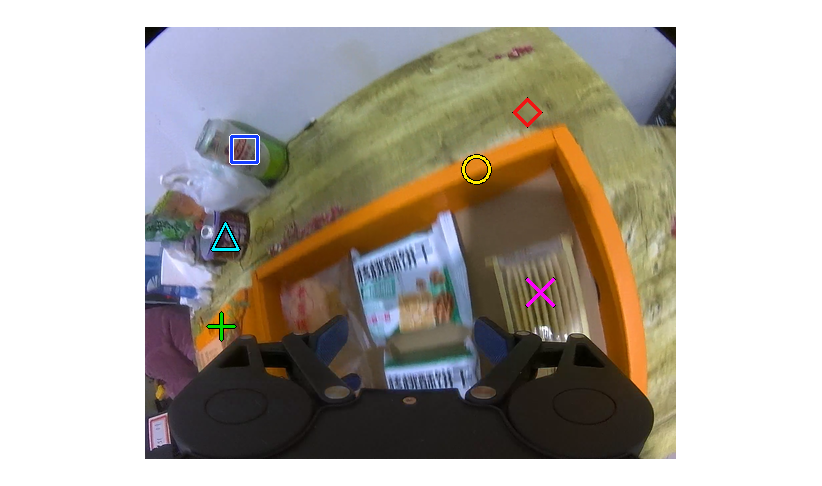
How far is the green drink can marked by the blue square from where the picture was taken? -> 29.1 centimetres.
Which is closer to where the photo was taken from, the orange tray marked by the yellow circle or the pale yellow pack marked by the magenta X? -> The pale yellow pack.
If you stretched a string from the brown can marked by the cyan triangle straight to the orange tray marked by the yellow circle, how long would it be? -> 42.1 centimetres.
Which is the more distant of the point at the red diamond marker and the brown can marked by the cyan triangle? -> The brown can marked by the cyan triangle.
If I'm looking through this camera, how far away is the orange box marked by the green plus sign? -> 37.4 centimetres.
